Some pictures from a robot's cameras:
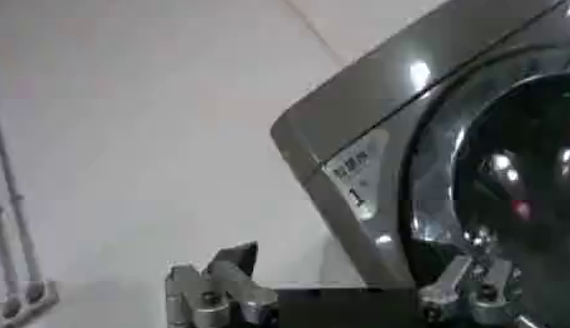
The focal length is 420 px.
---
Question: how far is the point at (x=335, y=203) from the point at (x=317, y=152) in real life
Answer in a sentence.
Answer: Between the point at (x=317, y=152) and the point at (x=335, y=203), the distance is 0.09 meters.

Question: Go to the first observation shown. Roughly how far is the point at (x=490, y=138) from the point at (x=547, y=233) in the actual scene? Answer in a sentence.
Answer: Between the point at (x=490, y=138) and the point at (x=547, y=233), the distance is 0.17 meters.

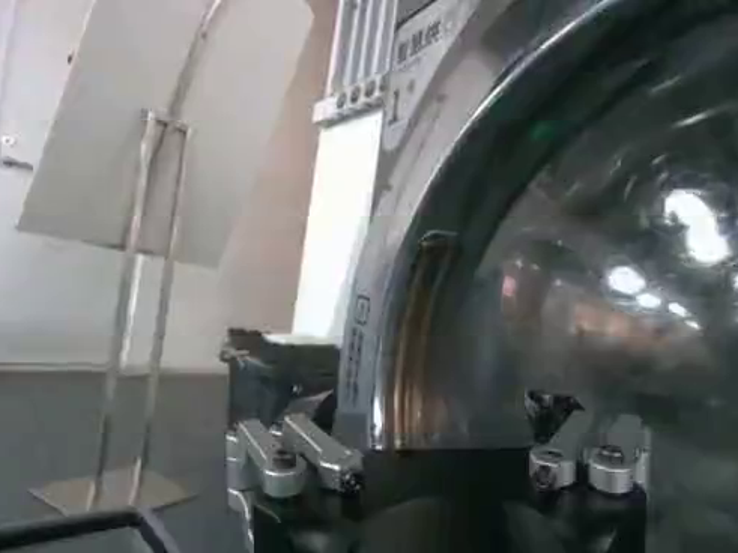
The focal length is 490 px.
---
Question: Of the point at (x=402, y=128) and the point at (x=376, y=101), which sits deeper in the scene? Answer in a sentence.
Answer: Between the point at (x=402, y=128) and the point at (x=376, y=101), the one lying at greater depth is the point at (x=376, y=101).

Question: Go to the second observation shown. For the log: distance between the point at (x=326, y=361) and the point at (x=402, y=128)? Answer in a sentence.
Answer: The real-world distance between the point at (x=326, y=361) and the point at (x=402, y=128) is approximately 1.32 meters.

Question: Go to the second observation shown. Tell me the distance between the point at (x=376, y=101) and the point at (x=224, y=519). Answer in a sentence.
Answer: The point at (x=376, y=101) and the point at (x=224, y=519) sit about 1.46 meters from each other.

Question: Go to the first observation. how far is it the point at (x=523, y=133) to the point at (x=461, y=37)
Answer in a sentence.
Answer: The point at (x=461, y=37) lies at a distance from the point at (x=523, y=133) of about 0.21 meters.

